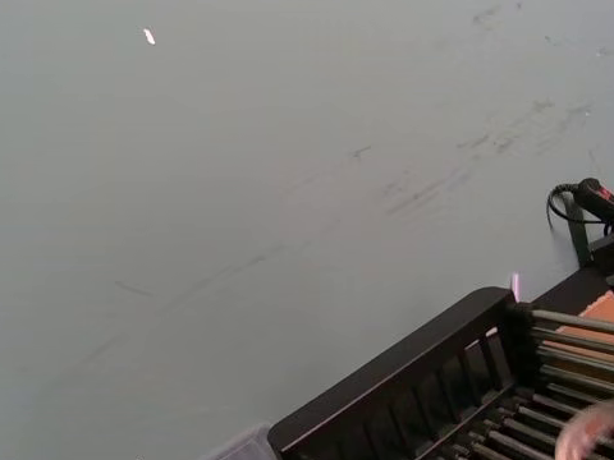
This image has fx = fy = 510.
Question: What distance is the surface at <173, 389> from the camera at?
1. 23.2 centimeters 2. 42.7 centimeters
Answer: 2.

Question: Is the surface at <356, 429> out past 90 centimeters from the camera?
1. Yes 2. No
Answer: 2.

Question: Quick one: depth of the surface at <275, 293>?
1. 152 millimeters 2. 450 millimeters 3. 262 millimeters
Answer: 2.

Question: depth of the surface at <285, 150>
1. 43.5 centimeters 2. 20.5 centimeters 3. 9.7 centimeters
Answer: 1.

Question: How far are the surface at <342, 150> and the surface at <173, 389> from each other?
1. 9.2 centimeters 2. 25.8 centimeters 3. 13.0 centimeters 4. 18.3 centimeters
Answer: 2.

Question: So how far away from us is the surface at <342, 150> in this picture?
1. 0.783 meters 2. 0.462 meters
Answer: 2.

